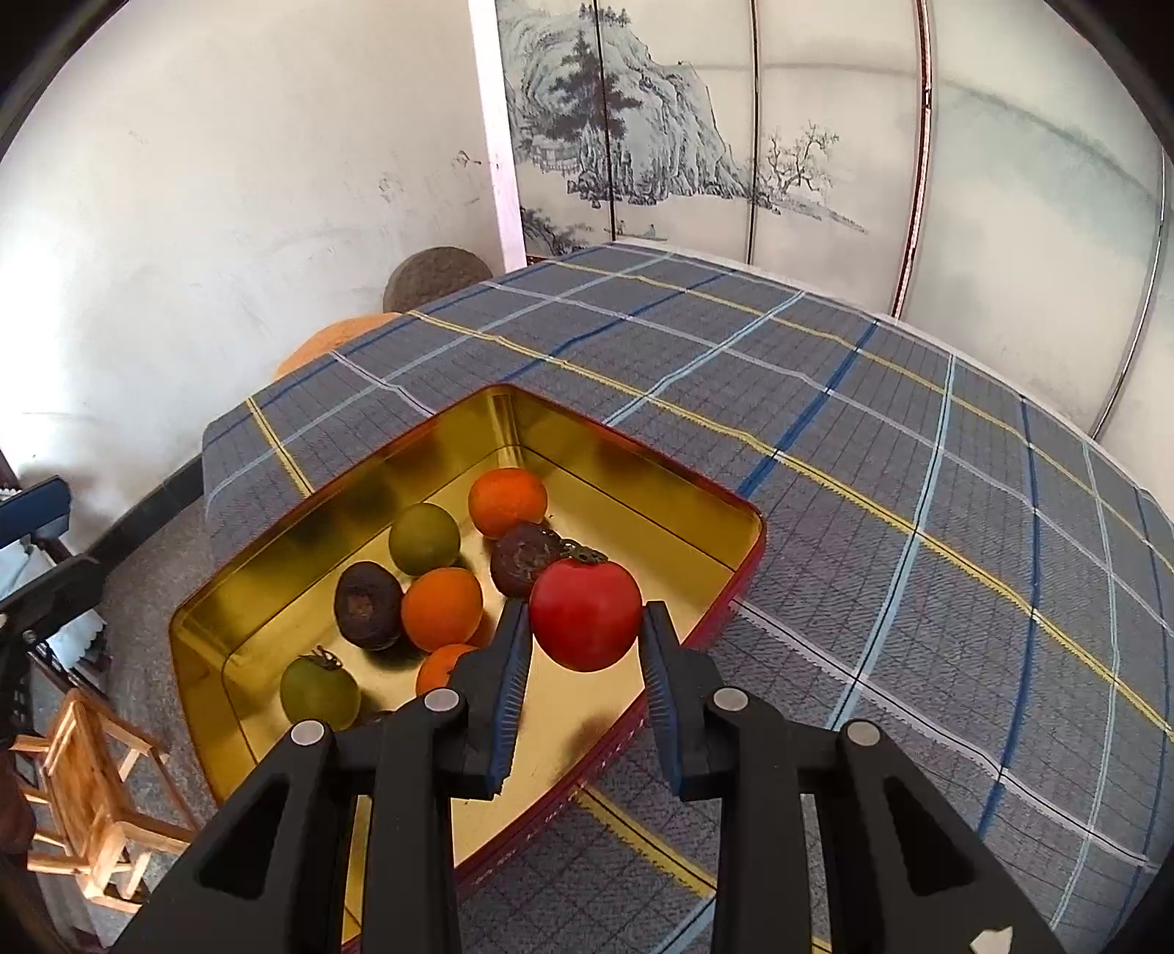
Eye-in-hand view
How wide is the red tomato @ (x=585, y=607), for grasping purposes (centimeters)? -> 2.9 centimeters
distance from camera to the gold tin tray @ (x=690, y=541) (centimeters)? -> 21.8 centimeters
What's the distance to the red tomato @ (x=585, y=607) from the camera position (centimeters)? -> 10.9 centimeters
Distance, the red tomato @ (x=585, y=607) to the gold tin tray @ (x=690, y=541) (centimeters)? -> 12.0 centimeters
